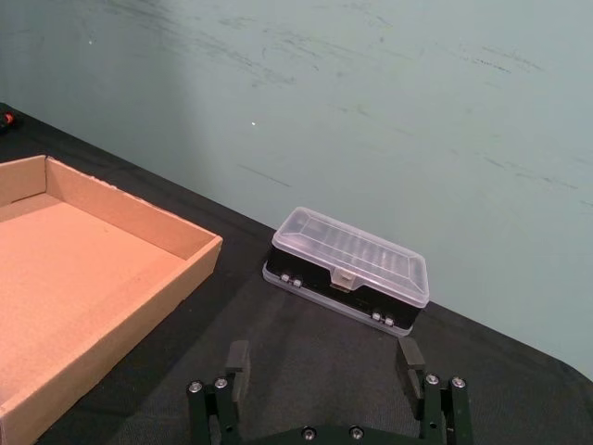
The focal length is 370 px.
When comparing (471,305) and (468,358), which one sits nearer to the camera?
(468,358)

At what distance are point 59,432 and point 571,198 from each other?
69.1 centimetres

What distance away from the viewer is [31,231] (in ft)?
1.030

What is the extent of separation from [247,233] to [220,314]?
0.467 ft

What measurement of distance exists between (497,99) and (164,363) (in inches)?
22.87

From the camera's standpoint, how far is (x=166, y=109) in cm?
76.0

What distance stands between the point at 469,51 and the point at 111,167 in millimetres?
538

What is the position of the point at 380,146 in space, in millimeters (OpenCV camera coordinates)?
(149, -134, 641)

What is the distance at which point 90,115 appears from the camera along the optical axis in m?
0.834

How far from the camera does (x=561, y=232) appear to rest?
0.591 m

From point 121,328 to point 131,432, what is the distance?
57mm

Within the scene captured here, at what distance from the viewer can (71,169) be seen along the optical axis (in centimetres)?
34.9

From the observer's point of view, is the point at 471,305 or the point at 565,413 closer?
the point at 565,413

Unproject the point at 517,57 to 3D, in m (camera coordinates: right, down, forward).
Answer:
(0.325, -0.244, 0.530)

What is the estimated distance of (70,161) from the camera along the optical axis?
0.438 metres

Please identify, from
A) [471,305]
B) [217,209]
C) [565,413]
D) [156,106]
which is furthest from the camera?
[156,106]

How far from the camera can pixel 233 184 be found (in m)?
0.771

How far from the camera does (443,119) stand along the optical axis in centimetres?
59.2

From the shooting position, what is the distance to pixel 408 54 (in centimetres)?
57.6

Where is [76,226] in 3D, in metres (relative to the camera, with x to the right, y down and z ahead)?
(-0.205, 0.003, 0.339)

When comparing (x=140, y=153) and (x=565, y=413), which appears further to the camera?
(x=140, y=153)

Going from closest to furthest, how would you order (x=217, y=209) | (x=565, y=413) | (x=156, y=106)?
(x=565, y=413)
(x=217, y=209)
(x=156, y=106)

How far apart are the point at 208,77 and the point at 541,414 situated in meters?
0.709
